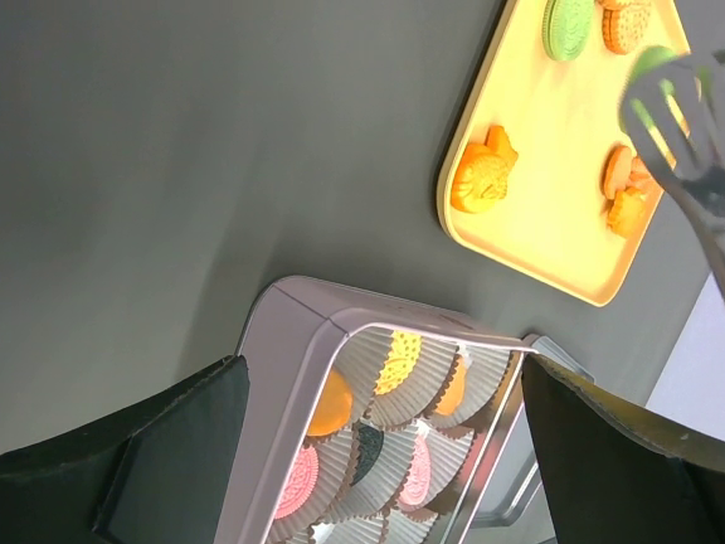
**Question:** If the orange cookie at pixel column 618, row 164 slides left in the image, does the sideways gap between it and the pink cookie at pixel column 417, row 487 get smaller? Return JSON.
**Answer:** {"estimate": "yes"}

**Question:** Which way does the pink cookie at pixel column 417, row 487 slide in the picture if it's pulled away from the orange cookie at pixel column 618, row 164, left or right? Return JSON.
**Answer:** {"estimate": "left"}

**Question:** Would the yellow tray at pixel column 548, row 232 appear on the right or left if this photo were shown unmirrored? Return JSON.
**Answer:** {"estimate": "right"}

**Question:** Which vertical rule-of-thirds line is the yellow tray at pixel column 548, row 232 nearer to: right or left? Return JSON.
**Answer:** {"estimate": "right"}

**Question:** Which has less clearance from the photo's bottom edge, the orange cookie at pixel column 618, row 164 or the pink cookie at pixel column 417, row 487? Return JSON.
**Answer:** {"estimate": "the pink cookie"}

